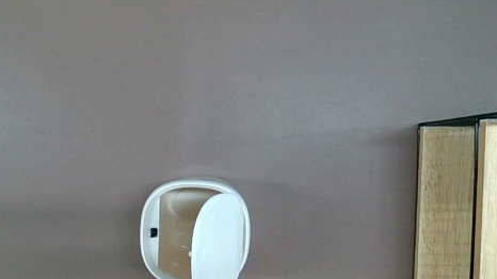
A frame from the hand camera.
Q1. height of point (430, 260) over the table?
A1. around 19 millimeters

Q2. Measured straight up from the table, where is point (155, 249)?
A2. around 136 millimeters

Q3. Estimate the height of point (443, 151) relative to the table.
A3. around 18 millimeters

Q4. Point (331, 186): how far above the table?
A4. around 0 millimeters

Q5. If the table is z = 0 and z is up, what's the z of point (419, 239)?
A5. around 16 millimeters

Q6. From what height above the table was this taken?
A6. around 622 millimeters

